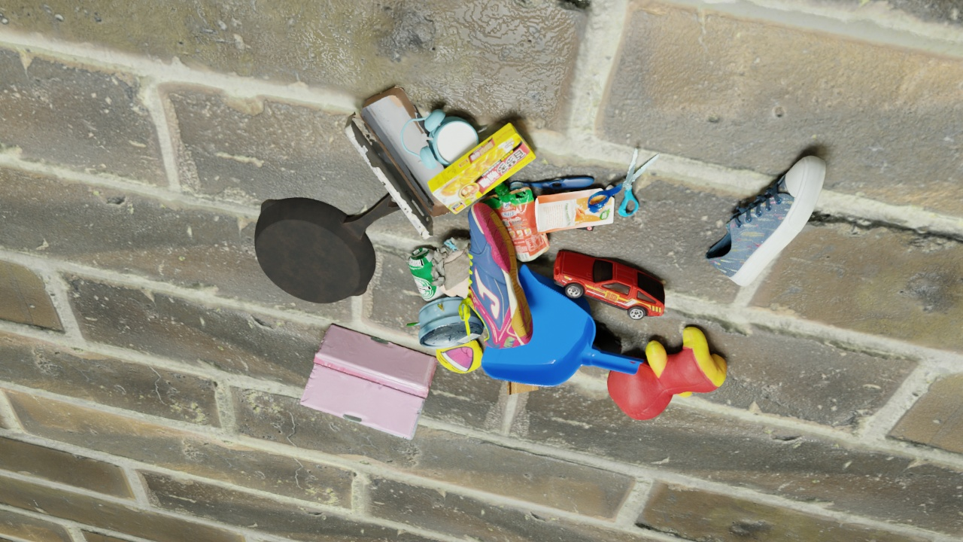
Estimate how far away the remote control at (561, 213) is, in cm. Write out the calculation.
Edge pixels: (535, 222), (596, 217)
Real size across the view ~ 9.8 cm
Size in pixels = sqrt((596 - 535)**2 + (222 - 217)**2) = 61 px
Focal length ~ 690 px
Depth = focal length * real size / size in pixels = 690 * 9.8 / 61 = 110.9 cm
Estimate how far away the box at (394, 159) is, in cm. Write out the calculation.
Edge pixels: (364, 100), (446, 213)
Real size across the view ~ 21.3 cm
Size in pixels = sqrt((446 - 364)**2 + (213 - 100)**2) = 140 px
Depth = focal length * real size / size in pixels = 690 * 21.3 / 140 = 105.0 cm
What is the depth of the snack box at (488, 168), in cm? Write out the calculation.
Edge pixels: (437, 200), (523, 139)
Real size across the view ~ 15.5 cm
Size in pixels = sqrt((523 - 437)**2 + (200 - 139)**2) = 105 px
Depth = focal length * real size / size in pixels = 690 * 15.5 / 105 = 101.9 cm
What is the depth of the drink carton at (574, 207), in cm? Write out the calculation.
Edge pixels: (534, 215), (614, 205)
Real size across the view ~ 12.4 cm
Size in pixels = sqrt((614 - 534)**2 + (215 - 205)**2) = 81 px
Depth = focal length * real size / size in pixels = 690 * 12.4 / 81 = 105.6 cm
